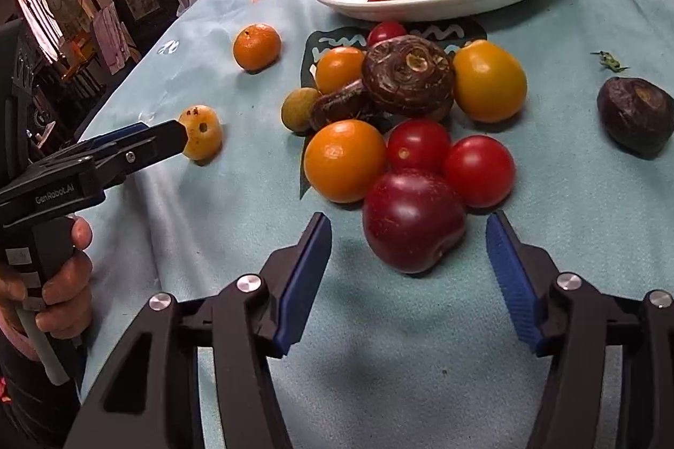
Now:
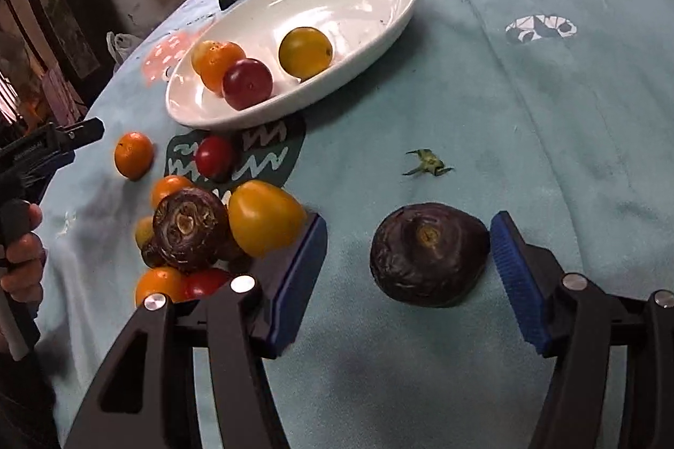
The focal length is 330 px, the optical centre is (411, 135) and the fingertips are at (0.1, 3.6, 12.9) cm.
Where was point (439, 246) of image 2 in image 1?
[652, 101]
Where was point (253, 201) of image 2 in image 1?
[486, 56]
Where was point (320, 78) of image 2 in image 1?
out of view
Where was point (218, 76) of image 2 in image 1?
out of view
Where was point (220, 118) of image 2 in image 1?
[396, 6]
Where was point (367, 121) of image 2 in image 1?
[545, 30]
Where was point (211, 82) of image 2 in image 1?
out of view
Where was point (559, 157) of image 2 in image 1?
out of view
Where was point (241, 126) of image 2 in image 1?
[413, 19]
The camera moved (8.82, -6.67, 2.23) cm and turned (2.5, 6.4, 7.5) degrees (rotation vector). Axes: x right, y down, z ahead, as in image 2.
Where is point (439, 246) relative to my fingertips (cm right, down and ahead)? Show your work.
In image 1: (652, 101)
Lens distortion: too large to triangulate
Depth ≈ 11.8 cm
Right of the camera = (x - centre x) * depth / focal length = (439 - 411) * 11.8 / 330 = 1.0 cm
Down from the camera = (y - centre y) * depth / focal length = (246 - 135) * 11.8 / 330 = 4.0 cm
Offset = (right, down, depth) - fingertips = (1.0, 4.0, 11.8) - (0.1, 3.6, 12.9) = (0.9, 0.4, -1.1) cm
Would the fingertips close on that exact spot? yes
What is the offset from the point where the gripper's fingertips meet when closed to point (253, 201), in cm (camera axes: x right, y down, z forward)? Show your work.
In image 1: (486, 56)
Lens distortion: too large to triangulate
Depth ≈ 13.5 cm
Right of the camera ≈ -7.2 cm
Down from the camera ≈ 3.0 cm
Offset = (right, down, depth) - fingertips = (-7.2, 3.0, 13.5) - (0.1, 3.6, 12.9) = (-7.3, -0.6, 0.6) cm
Would the fingertips close on that exact spot? no
